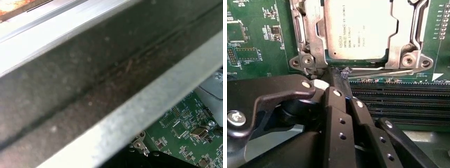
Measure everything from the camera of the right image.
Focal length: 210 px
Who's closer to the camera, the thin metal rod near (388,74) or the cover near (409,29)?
Looks like the cover.
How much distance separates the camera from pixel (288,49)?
6.1 in from the camera.
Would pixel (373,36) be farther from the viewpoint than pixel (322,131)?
Yep
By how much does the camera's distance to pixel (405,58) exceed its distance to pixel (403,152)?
1.4 in.
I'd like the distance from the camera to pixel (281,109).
Looks like 4.1 in.
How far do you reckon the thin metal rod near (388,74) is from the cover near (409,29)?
Straight line: 1.4 in.
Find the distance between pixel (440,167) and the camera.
The camera is 6.2 in from pixel (440,167).
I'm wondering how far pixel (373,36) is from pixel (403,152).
Roughly 2.8 in.
